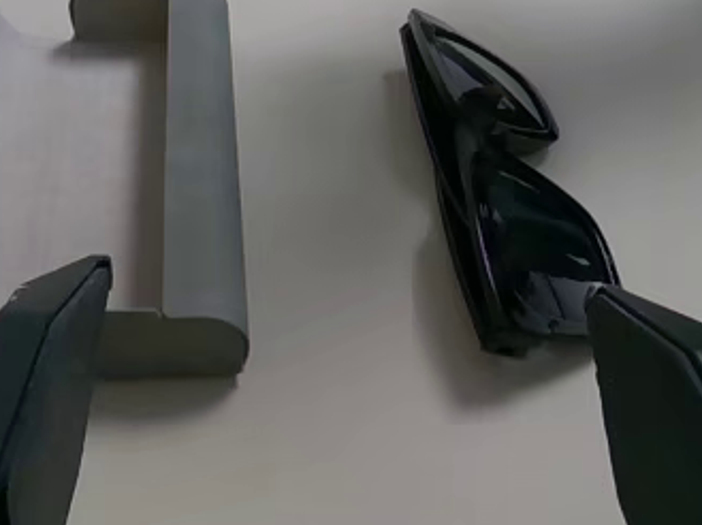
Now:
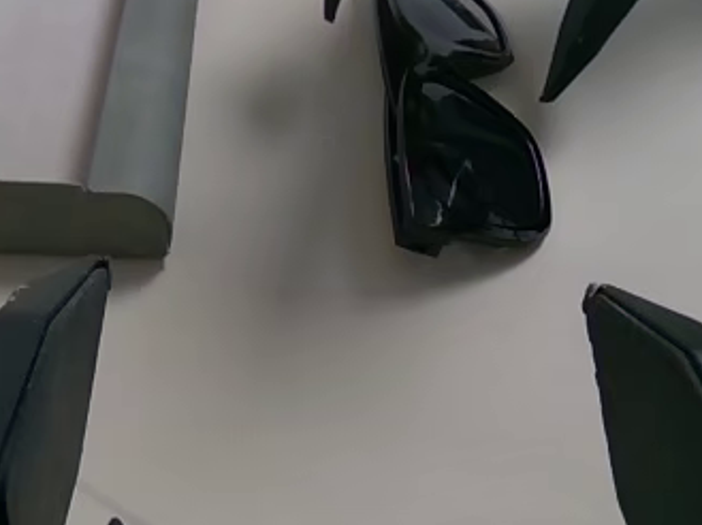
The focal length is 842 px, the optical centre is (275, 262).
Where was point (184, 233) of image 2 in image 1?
[258, 352]
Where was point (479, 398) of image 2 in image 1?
[584, 510]
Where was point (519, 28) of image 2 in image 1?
[555, 101]
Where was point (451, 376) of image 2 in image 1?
[552, 488]
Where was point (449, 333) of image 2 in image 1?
[542, 440]
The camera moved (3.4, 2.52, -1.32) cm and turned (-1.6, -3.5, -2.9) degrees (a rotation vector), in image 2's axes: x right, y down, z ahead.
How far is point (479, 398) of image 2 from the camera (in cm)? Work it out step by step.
Same point in image 1: (584, 510)
Lens distortion: small
Corrected for the turn = (584, 510) rotated by (1.6, 3.5, 2.9) degrees = (628, 507)
Shift in x = 628 - 479 = 149 px
Pixels from centre = 628 - 275 = 353 px
Depth = (focal length * move right - pixels from centre * move ahead) / shift = (842 * 3.4 - 353 * (-1.32)) / 149 = (2862.8 - (-465.96)) / 149 = 3328.76 / 149 = 22.3 cm
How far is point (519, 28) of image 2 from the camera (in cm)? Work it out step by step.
Same point in image 1: (555, 101)
Lens distortion: small
Corrected for the turn = (555, 101) rotated by (1.6, 3.5, 2.9) degrees = (624, 89)
Shift in x = 624 - 519 = 105 px
Pixels from centre = 624 - 275 = 349 px
Depth = (focal length * move right - pixels from centre * move ahead) / shift = (842 * 3.4 - 349 * (-1.32)) / 105 = (2862.8 - (-460.68)) / 105 = 3323.48 / 105 = 31.7 cm
